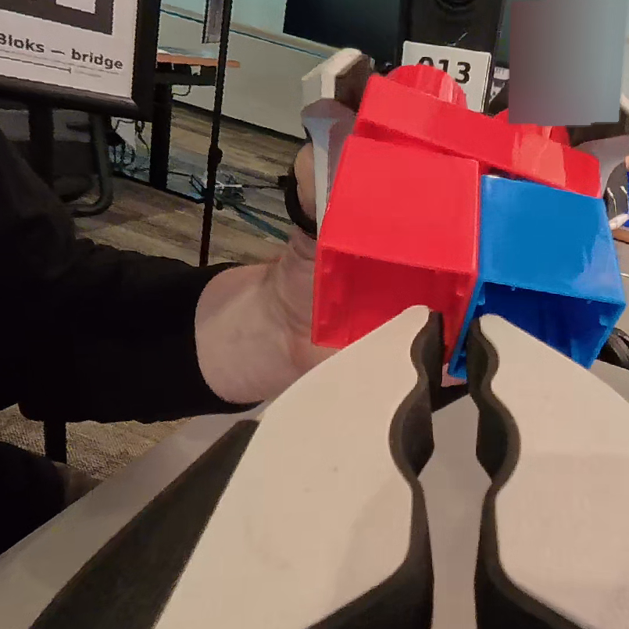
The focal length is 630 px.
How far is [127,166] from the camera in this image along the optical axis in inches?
154.53

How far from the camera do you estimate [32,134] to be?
0.867 m

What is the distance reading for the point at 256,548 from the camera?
7.7 centimetres

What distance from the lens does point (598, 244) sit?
119 millimetres

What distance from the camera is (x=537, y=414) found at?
9.1 cm

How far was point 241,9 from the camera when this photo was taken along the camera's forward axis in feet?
17.701

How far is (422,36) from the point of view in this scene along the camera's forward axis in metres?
0.276

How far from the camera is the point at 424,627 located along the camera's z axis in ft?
0.249
